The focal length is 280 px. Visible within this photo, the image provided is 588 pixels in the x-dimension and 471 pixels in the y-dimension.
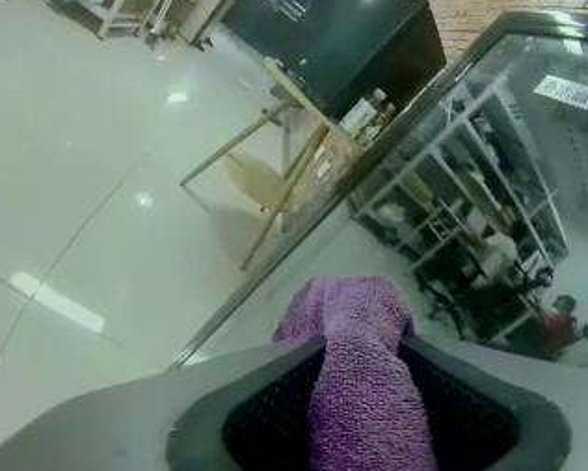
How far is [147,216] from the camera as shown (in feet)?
3.560

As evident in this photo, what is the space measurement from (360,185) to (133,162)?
122.9cm

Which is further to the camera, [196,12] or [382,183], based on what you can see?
[196,12]

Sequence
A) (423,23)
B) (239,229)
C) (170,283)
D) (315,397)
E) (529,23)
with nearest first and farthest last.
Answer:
1. (315,397)
2. (529,23)
3. (423,23)
4. (170,283)
5. (239,229)

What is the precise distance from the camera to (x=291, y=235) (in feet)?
1.386

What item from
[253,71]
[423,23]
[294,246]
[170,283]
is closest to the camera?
[294,246]

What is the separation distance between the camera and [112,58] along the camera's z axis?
5.376 ft

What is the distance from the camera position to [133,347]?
738mm

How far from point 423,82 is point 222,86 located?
243.2 cm

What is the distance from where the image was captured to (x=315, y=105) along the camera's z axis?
83.6 centimetres

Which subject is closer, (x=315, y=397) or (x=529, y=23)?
(x=315, y=397)

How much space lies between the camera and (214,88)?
2.544m

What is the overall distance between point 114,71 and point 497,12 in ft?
7.435

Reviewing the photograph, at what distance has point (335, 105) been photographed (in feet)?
2.695

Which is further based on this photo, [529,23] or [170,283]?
[170,283]

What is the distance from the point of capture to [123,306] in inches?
31.53

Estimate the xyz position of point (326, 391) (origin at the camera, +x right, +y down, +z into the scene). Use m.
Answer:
(0.009, 0.055, 0.094)

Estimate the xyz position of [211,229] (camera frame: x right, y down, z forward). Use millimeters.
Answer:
(-370, -20, 1274)

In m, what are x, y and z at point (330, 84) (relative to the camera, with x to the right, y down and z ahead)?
(0.102, -0.480, 0.807)

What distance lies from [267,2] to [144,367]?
159.11 inches

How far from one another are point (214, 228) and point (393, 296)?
1.258 metres

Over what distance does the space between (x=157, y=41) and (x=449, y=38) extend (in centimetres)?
246.5

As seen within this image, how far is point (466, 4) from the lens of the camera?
1063mm
